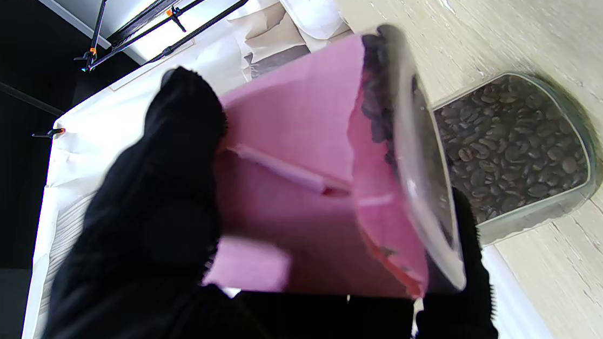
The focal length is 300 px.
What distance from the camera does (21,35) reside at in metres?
2.48

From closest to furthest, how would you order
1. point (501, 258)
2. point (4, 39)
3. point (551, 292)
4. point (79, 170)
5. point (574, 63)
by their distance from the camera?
point (574, 63)
point (551, 292)
point (501, 258)
point (79, 170)
point (4, 39)

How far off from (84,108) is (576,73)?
5.047 ft

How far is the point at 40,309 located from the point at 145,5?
2.83 m

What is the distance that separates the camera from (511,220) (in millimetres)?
194

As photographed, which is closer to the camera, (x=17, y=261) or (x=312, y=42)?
(x=312, y=42)

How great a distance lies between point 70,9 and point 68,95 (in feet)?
2.65

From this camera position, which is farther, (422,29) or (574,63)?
(422,29)

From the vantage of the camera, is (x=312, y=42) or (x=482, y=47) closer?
(x=482, y=47)

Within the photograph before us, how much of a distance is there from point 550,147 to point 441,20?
7.36 inches

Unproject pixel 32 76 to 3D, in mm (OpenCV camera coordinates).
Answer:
(-2370, -815, 2542)

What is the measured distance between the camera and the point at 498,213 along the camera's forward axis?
19.2cm

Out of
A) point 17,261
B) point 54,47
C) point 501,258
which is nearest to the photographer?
point 501,258

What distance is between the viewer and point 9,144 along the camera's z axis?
2175 millimetres

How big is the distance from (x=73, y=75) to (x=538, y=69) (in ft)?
12.19

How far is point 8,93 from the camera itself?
2273 millimetres

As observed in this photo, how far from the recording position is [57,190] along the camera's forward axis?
3.414 feet

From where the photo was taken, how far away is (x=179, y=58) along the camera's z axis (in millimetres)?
1163

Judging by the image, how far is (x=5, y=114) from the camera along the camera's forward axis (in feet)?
7.25

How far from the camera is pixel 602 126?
17.1cm

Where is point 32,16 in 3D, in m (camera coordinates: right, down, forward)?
(-2.403, -1.368, 2.567)

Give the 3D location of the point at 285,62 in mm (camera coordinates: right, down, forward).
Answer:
(-50, -321, 881)

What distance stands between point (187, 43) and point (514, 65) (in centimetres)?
121.3
